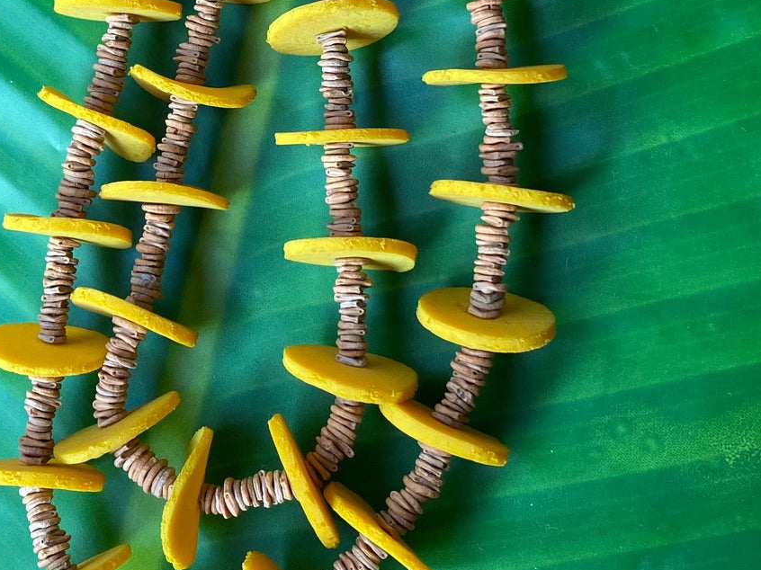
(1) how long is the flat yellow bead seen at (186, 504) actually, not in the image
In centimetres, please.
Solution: About 2.5 centimetres, I think.
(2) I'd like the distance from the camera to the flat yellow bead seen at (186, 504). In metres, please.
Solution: The flat yellow bead seen at (186, 504) sits about 0.273 metres away.
